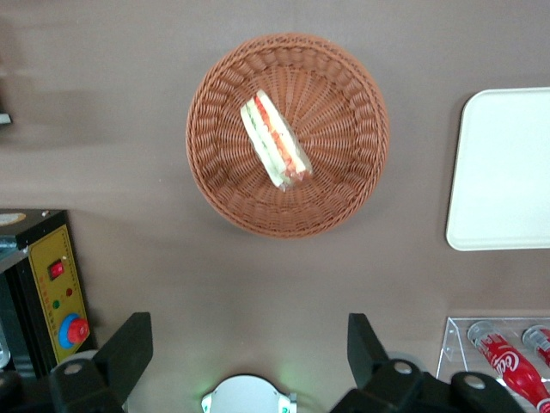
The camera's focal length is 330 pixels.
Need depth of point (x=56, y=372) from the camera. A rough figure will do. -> 10 centimeters
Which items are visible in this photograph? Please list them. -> Woven basket, wrapped sandwich, white tray, red bottles, clear container, control box, gripper
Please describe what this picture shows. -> The picture shows a grey surface seen from above, with a wrapped sandwich in a round woven basket, a white tray, red bottles in a clear container, a black and yellow control box, and parts of a gripper at the bottom edge.
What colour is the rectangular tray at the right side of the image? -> The rectangular tray is white.
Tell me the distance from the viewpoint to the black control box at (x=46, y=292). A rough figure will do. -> 53 centimeters
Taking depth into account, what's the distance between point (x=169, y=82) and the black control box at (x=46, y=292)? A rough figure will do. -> 39 centimeters
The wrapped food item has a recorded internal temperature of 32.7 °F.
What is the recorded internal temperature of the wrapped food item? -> 32.7 °F
